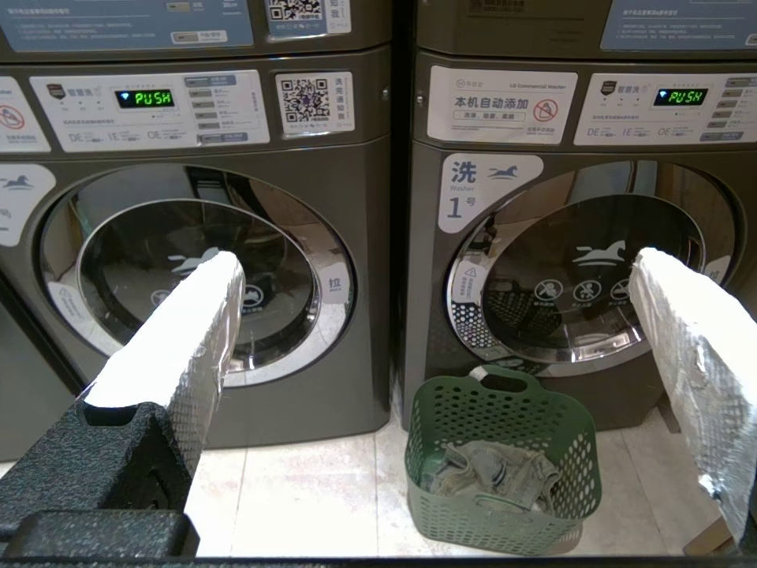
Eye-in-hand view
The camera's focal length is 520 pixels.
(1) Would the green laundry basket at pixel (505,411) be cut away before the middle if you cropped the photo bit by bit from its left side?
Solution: no
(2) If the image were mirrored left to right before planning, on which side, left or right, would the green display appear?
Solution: right
